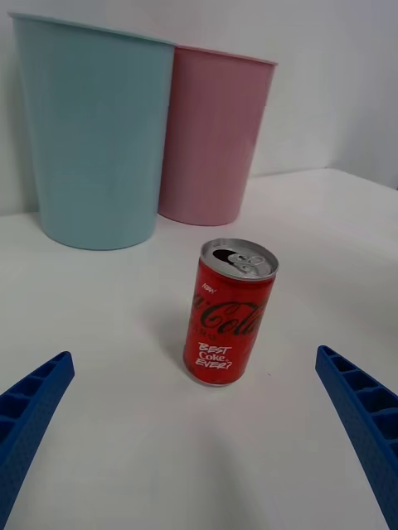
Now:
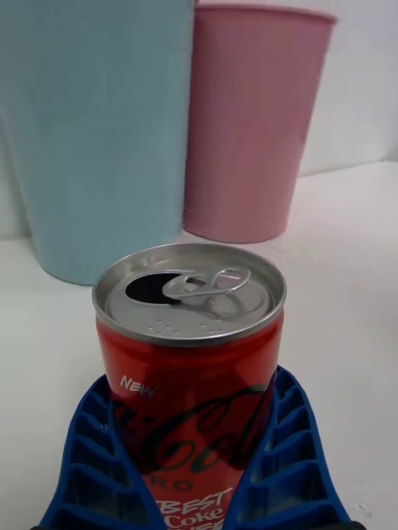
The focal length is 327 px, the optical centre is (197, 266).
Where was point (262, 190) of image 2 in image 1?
[221, 186]
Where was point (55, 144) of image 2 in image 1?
[70, 141]
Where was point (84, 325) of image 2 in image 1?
[84, 275]
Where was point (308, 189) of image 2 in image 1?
[262, 189]
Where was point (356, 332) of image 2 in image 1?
[281, 288]
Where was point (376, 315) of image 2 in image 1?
[296, 279]
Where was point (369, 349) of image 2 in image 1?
[287, 298]
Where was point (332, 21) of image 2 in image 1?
[274, 65]
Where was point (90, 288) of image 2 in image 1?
[86, 252]
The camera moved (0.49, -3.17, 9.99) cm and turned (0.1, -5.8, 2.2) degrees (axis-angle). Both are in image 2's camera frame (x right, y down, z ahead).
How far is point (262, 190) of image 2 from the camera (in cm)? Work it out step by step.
Match in image 1: (221, 186)
Lens distortion: small
With the camera's turn undone = (221, 186) rotated by (-0.1, 5.8, -2.2) degrees = (251, 184)
Shift in x = 251 - 262 = -11 px
Pixels from centre = 251 - 197 = 54 px
Depth = (focal length * move right - pixels from centre * move ahead) / shift = (327 * 0.49 - 54 * 9.99) / (-11) = (160.23 - 539.46) / (-11) = -379.23 / (-11) = 34.5 cm
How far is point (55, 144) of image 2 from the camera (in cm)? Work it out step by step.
Match in image 1: (70, 141)
Lens distortion: small
With the camera's turn undone = (70, 141) rotated by (-0.1, 5.8, -2.2) degrees = (102, 150)
Shift in x = 102 - 55 = 47 px
Pixels from centre = 102 - 197 = -95 px
Depth = (focal length * move right - pixels from centre * move ahead) / shift = (327 * 0.49 - (-95) * 9.99) / 47 = (160.23 - (-949.05)) / 47 = 1109.28 / 47 = 23.6 cm
